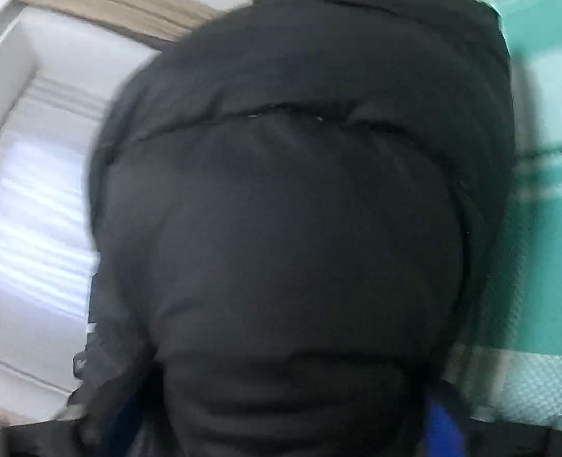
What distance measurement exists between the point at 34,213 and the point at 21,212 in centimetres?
13.6

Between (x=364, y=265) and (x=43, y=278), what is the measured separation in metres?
2.908

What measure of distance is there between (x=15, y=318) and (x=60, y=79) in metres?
2.137

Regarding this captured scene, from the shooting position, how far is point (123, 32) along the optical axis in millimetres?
1634

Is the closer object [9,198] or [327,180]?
[327,180]

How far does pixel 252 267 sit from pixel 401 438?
7.4 cm

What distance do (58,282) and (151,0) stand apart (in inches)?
90.61

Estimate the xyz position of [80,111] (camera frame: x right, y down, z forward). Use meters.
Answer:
(-1.752, -1.077, 2.281)

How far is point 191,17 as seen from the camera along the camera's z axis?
69.72 inches

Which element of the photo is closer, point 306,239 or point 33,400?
point 306,239

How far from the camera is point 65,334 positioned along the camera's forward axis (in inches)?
85.63

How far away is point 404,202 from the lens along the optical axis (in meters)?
0.078

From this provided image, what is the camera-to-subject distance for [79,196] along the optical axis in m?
2.328

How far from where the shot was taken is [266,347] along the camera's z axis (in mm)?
72

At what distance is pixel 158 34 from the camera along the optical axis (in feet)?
5.552

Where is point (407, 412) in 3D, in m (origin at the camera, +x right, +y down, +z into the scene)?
(0.042, 0.059, 0.086)

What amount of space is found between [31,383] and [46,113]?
7.751 feet

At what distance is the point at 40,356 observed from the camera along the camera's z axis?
2.010 meters

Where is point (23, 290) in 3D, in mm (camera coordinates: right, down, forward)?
(-2196, 467, 2028)

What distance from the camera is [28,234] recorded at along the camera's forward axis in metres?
2.092

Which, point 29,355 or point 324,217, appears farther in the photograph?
point 29,355
